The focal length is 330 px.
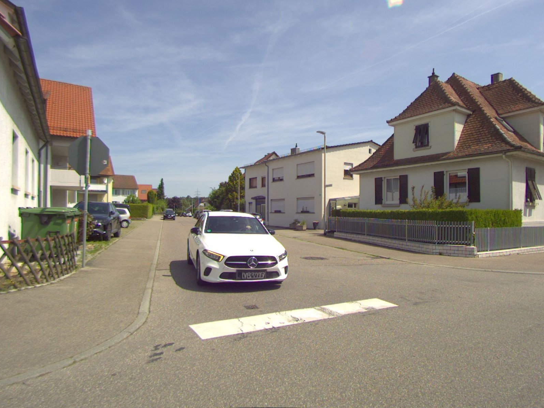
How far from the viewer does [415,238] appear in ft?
47.2

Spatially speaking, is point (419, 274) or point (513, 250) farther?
point (513, 250)

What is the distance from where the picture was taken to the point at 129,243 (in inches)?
520

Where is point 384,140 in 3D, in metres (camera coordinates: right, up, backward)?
(7.55, 4.11, -22.53)

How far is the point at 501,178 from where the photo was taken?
15943 mm

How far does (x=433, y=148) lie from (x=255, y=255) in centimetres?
1609

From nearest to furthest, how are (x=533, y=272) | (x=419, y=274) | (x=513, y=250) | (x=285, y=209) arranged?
(x=419, y=274)
(x=533, y=272)
(x=513, y=250)
(x=285, y=209)

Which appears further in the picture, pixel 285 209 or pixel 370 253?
pixel 285 209

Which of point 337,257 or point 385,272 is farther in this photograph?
point 337,257

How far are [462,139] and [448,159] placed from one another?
4.01ft

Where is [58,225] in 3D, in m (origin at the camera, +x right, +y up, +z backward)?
(-5.36, -0.51, -8.36)

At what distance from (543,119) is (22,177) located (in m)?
25.0

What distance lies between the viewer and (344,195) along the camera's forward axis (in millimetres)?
27776

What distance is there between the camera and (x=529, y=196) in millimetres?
17293

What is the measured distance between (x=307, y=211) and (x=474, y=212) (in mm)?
16225

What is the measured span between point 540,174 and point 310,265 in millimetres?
16334

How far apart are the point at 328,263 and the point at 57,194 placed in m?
26.8

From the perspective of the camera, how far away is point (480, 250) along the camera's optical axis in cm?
1230

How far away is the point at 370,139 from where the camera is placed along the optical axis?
1209 inches

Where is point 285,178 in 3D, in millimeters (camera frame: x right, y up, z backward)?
(1267, 2259, -31135)

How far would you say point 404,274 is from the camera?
26.2ft

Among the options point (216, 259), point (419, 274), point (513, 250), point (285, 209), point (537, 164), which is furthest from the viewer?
point (285, 209)

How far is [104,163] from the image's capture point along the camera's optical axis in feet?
26.2
